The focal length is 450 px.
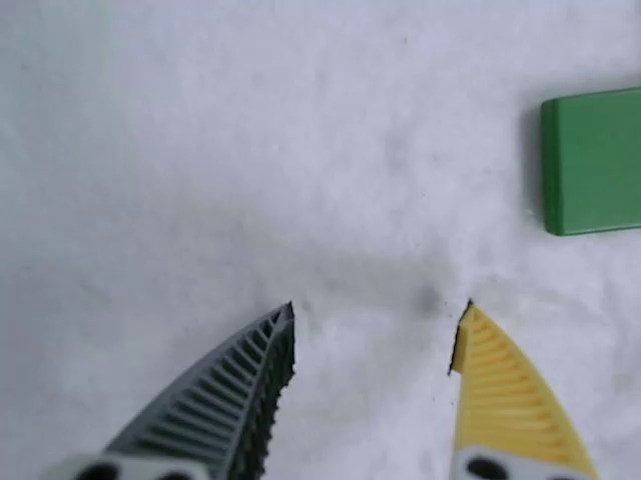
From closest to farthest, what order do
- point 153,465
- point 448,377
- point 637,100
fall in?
point 153,465 < point 637,100 < point 448,377

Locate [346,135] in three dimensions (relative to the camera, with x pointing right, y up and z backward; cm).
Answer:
(0.7, 2.9, -12.5)

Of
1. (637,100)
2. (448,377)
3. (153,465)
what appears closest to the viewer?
(153,465)

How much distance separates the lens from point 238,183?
0.423 ft

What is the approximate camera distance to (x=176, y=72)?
4.89 inches

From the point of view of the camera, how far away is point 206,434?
85 millimetres

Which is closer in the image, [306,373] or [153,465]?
[153,465]

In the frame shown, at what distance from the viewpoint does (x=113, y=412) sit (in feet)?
0.469

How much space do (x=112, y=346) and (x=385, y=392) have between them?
3.33 inches

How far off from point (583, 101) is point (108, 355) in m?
0.150

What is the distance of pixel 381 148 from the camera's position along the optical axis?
125mm

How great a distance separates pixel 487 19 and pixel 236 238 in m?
0.090

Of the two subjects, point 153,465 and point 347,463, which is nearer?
point 153,465

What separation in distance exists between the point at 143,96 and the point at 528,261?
0.117 metres

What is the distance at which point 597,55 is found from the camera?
0.390 feet

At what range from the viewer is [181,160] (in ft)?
0.421

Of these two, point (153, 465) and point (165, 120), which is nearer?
point (153, 465)

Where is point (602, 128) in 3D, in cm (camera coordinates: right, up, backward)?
(7.0, 2.8, -11.3)

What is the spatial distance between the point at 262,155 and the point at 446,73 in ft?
0.178

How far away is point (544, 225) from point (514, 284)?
1.9 centimetres

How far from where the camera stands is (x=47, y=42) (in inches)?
4.89

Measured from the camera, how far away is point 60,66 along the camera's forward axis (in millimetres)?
125

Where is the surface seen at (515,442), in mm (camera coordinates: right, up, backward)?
(35, -37, -82)
